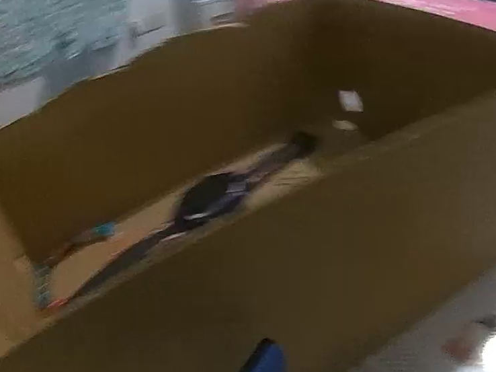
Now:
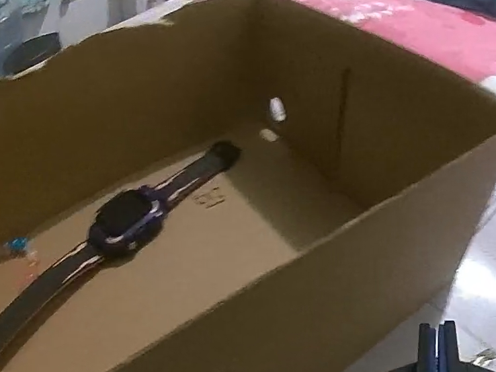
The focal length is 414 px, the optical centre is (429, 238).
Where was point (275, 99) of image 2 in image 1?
[347, 92]
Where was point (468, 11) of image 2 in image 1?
out of view
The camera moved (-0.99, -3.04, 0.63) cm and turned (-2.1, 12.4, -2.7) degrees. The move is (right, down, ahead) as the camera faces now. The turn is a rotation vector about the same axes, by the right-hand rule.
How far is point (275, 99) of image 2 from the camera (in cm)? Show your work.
In image 1: (347, 92)
Lens distortion: too large to triangulate
Depth by eye ≈ 28.4 cm
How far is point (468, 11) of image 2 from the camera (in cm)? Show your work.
In image 1: out of view, so can't triangulate
Depth by eye ≈ 58.7 cm
